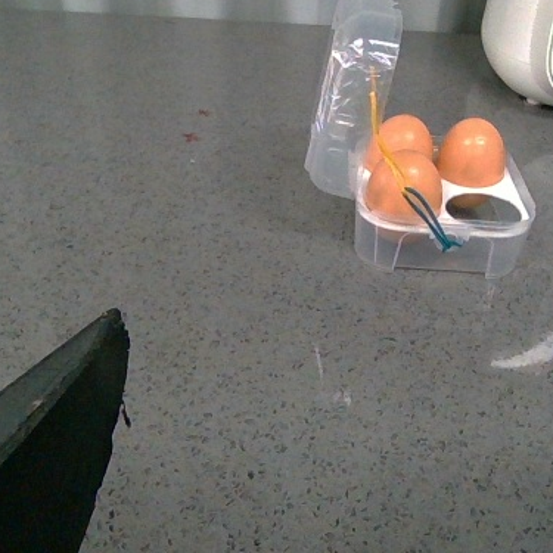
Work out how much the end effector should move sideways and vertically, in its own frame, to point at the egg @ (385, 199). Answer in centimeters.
right by 3.0, down by 8.6
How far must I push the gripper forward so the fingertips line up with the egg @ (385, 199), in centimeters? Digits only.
20.1
